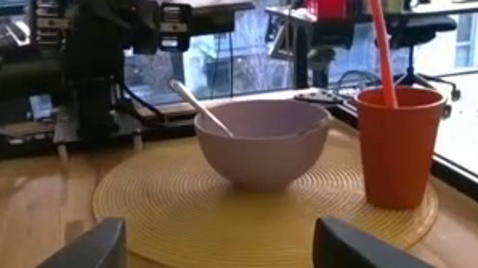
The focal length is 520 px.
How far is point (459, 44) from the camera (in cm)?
360.5
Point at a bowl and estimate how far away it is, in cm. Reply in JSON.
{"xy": [270, 153], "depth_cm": 51.4}
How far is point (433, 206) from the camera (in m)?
0.505
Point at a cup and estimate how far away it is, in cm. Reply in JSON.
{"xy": [398, 130], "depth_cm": 47.4}
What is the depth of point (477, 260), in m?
0.415
